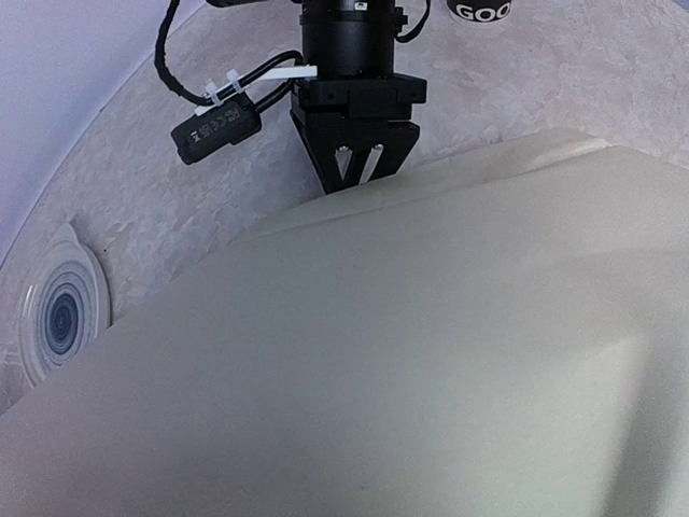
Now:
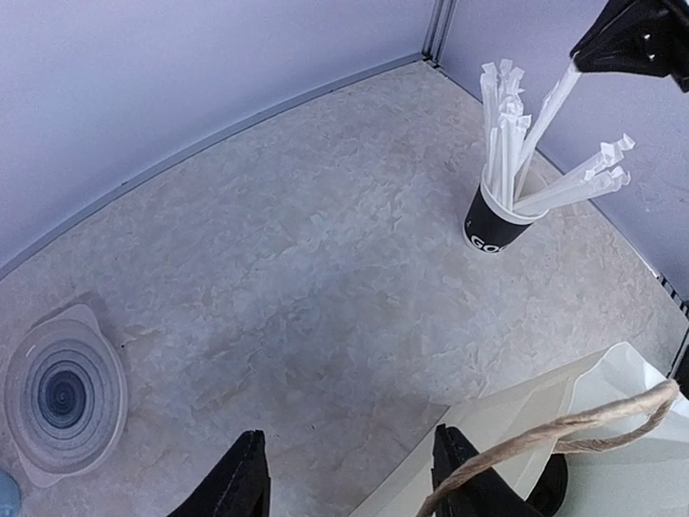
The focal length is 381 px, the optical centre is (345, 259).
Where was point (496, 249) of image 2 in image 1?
[493, 13]
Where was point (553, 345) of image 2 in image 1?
[610, 117]
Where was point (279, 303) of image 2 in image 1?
[242, 146]
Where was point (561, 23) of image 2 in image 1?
out of view
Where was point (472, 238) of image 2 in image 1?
[457, 9]
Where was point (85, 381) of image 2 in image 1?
[76, 297]
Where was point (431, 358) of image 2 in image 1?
[436, 155]
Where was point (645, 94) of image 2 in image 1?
out of view
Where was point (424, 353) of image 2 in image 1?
[426, 152]
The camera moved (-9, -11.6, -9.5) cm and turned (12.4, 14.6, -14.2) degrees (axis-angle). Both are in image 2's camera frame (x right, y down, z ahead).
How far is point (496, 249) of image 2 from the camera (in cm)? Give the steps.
Same point in image 1: (493, 13)
Lens distortion: too large to triangulate
Depth by eye ≈ 45.2 cm
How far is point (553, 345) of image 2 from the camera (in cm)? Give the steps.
Same point in image 1: (610, 117)
Lens distortion: too large to triangulate
Depth by eye ≈ 42.1 cm
